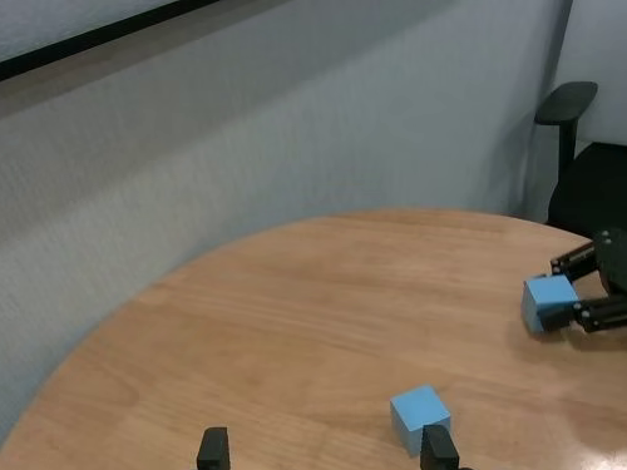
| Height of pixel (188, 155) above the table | 10.7 cm |
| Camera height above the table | 30.5 cm |
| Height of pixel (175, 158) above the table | 11.1 cm |
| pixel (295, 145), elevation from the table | 4.7 cm |
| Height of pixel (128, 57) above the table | 21.4 cm |
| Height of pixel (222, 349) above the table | 0.0 cm |
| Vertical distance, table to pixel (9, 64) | 24.5 cm |
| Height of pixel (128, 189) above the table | 10.6 cm |
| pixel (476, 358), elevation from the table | 0.0 cm |
